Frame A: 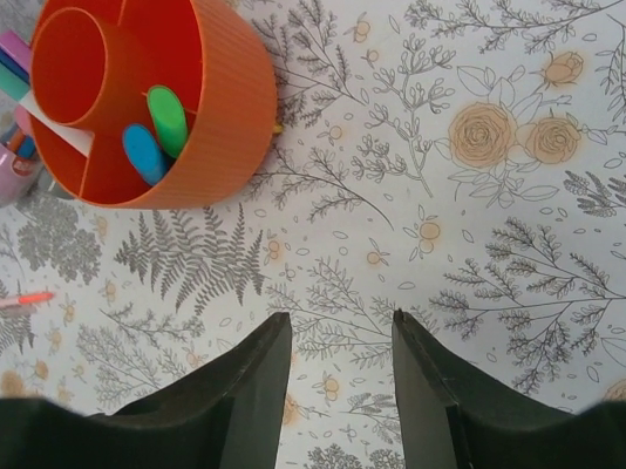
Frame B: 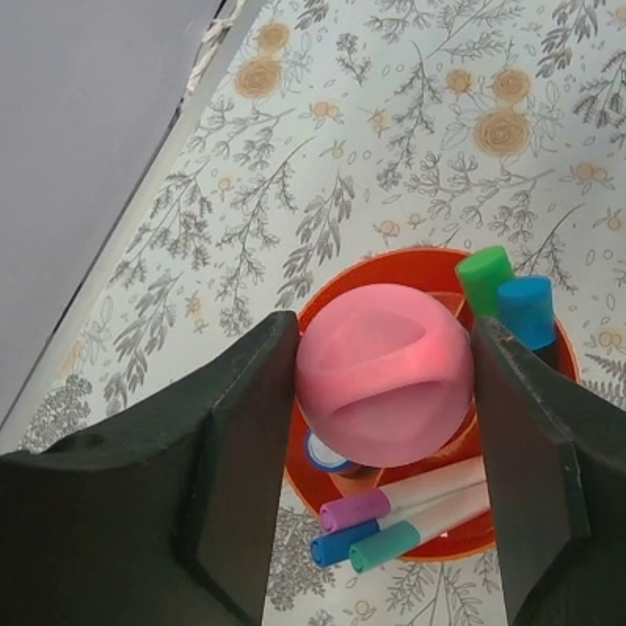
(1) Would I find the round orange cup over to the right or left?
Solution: right
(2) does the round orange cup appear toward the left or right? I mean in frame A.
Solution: left
